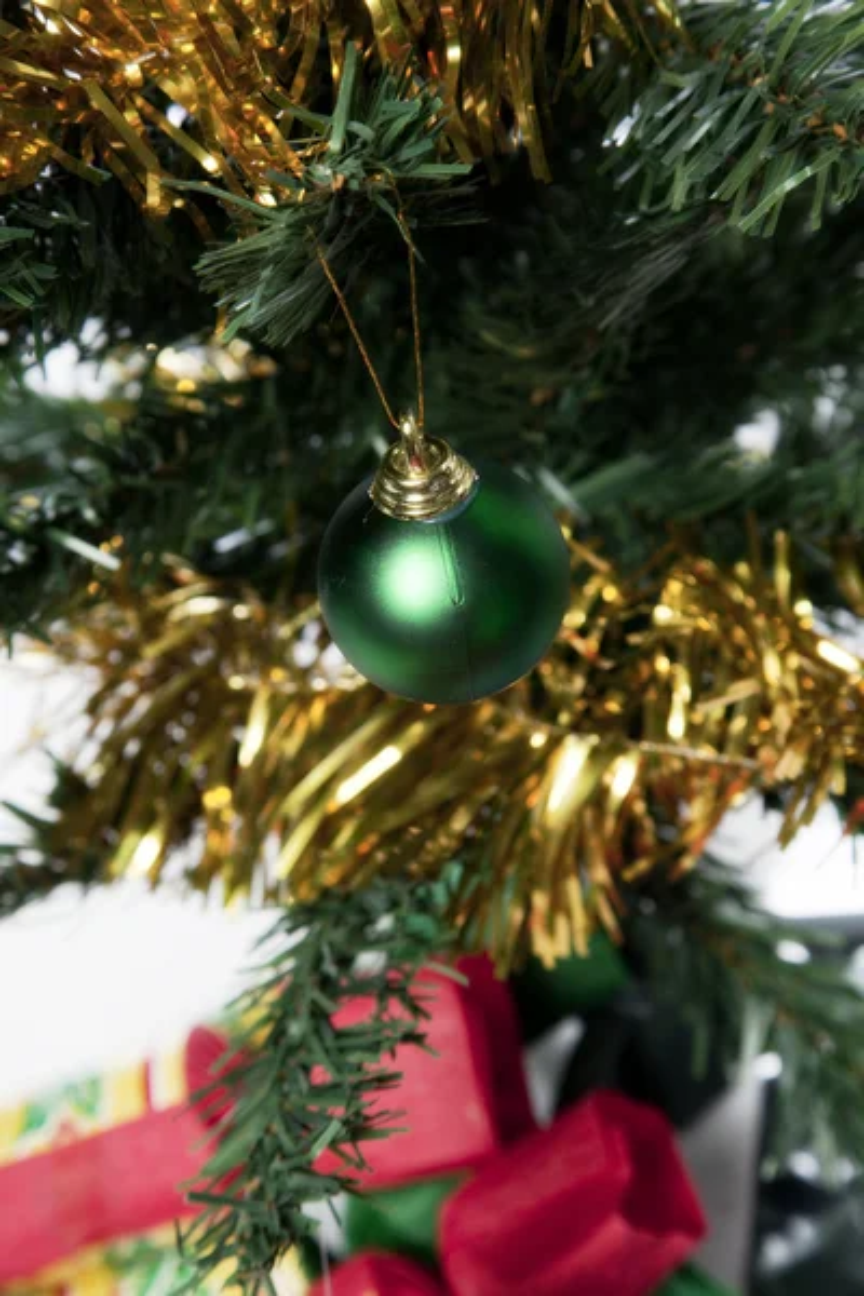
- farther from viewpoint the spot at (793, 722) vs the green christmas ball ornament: The spot at (793, 722)
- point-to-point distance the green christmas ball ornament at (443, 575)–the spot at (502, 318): 107 mm
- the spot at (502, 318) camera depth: 472 mm
